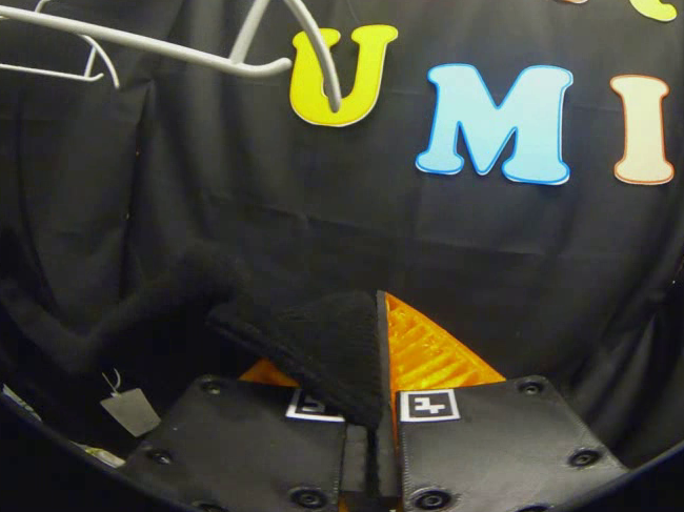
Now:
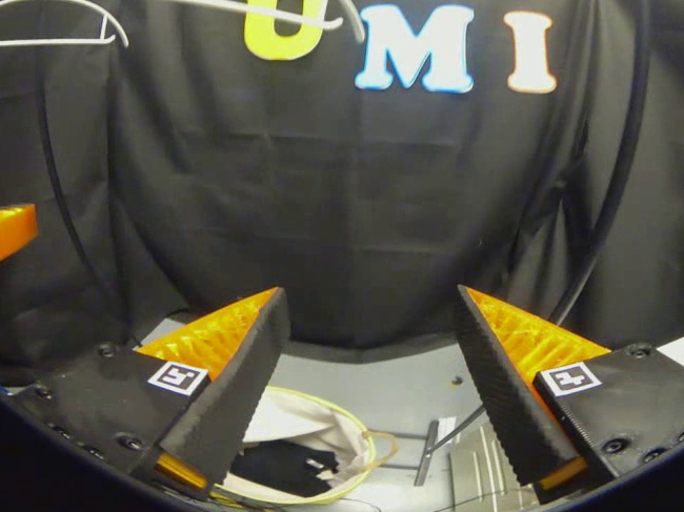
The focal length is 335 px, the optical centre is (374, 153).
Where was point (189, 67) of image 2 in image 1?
[226, 123]
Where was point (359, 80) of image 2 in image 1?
[421, 161]
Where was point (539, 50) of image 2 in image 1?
[653, 127]
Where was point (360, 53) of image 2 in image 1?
[425, 125]
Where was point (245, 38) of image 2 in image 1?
[291, 96]
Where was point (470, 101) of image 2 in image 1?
[564, 197]
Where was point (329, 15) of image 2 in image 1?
[389, 73]
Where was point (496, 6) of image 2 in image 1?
[599, 66]
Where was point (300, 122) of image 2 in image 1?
[342, 206]
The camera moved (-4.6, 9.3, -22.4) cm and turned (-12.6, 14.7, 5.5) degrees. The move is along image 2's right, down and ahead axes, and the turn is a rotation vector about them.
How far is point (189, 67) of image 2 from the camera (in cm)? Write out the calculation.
Match in image 1: (226, 123)
Lens distortion: too large to triangulate
Depth ≈ 93.7 cm
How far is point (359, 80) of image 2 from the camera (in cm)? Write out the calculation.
Match in image 1: (421, 161)
Lens distortion: too large to triangulate
Depth ≈ 94.2 cm
